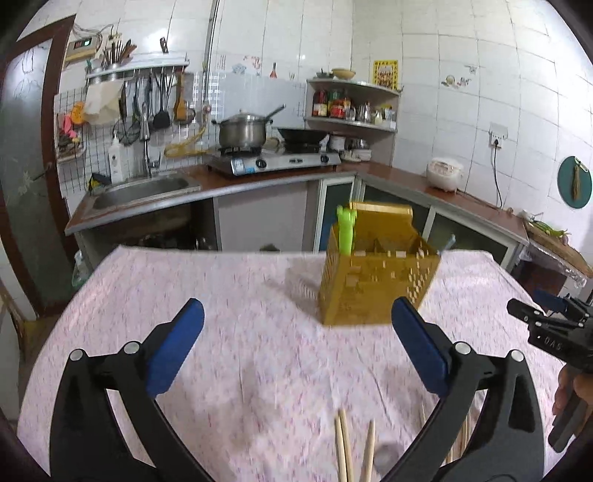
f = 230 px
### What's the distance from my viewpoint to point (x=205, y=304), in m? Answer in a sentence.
Point (x=205, y=304) sits 0.330 m from the camera.

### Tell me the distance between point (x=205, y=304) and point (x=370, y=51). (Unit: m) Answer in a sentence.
Point (x=205, y=304) and point (x=370, y=51) are 2.250 m apart.

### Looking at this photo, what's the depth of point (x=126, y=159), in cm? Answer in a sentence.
Point (x=126, y=159) sits 95.1 cm from the camera.

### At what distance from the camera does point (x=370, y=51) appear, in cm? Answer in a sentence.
From the lens, point (x=370, y=51) is about 147.5 cm away.

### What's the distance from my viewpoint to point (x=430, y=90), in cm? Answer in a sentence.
The distance from the camera to point (x=430, y=90) is 124.8 cm.

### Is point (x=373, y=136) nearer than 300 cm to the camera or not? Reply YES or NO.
YES

